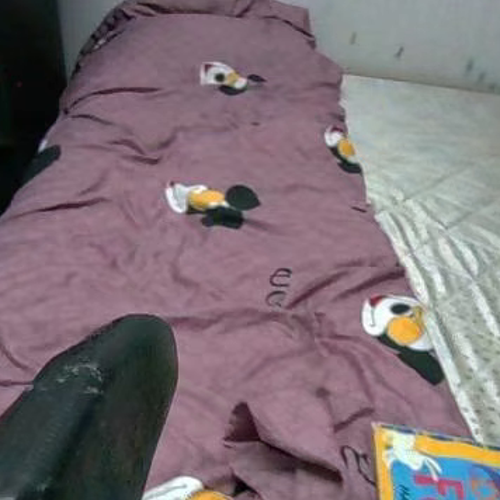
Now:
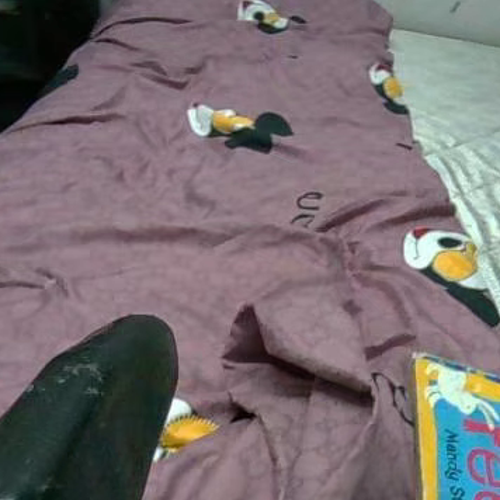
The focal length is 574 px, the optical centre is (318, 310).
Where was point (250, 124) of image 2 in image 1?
[222, 199]
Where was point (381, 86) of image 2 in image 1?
[335, 148]
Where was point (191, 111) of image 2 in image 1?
[169, 190]
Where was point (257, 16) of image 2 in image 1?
[218, 77]
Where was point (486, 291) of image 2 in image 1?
[432, 350]
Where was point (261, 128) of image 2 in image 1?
[232, 202]
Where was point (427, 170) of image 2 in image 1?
[379, 236]
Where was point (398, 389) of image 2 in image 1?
[361, 457]
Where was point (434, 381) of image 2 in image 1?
[390, 445]
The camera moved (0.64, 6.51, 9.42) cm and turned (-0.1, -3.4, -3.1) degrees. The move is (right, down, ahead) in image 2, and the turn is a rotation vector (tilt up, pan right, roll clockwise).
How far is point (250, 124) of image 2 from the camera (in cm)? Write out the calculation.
Same point in image 1: (222, 199)
Lens distortion: small
Without the rotation = (222, 199) rotated by (0.1, 3.4, 3.1) degrees = (263, 195)
Shift in y = 195 - 124 = 71 px
Pixels from centre = 195 - 310 = -115 px
Depth = (focal length × move down - pixels from centre × move ahead) / shift = (574 × 6.51 - (-115) × 9.42) / 71 = (3736.74 - (-1083.3)) / 71 = 4820.04 / 71 = 67.9 cm
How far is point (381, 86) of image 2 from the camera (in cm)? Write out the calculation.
Same point in image 1: (335, 148)
Lens distortion: small
Without the rotation = (335, 148) rotated by (0.1, 3.4, 3.1) degrees = (378, 148)
Shift in y = 148 - 86 = 62 px
Pixels from centre = 148 - 310 = -162 px
Depth = (focal length × move down - pixels from centre × move ahead) / shift = (574 × 6.51 - (-162) × 9.42) / 62 = (3736.74 - (-1526.04)) / 62 = 5262.78 / 62 = 84.9 cm
